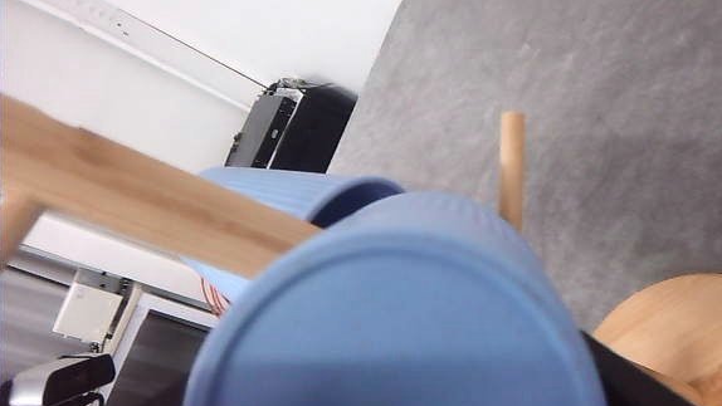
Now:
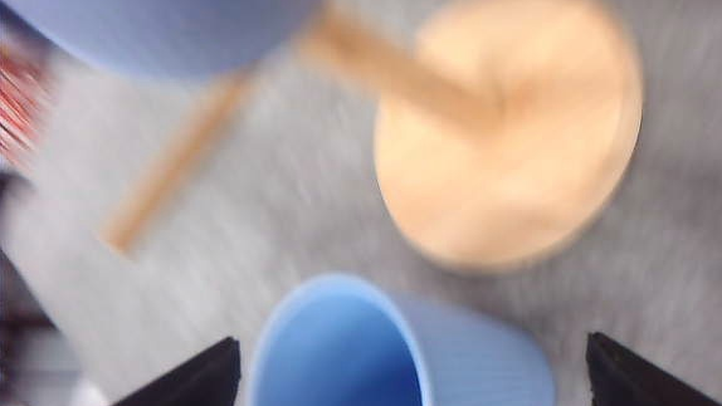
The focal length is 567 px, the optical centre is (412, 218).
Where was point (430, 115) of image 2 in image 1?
out of view
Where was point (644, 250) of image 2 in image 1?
out of view
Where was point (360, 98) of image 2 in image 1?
hidden
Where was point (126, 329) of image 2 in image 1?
out of view
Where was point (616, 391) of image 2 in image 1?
on the gripper
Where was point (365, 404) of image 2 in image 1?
out of view
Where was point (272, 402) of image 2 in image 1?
out of view
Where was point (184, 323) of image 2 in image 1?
out of view
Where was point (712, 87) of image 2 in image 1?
out of view
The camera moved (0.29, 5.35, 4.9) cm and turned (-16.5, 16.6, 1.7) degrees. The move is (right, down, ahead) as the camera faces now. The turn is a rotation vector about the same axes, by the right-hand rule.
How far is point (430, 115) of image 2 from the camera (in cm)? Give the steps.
In image 1: out of view, so can't triangulate
Estimated depth ≈ 24.3 cm
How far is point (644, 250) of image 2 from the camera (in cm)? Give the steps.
In image 1: out of view, so can't triangulate
Estimated depth ≈ 23.3 cm
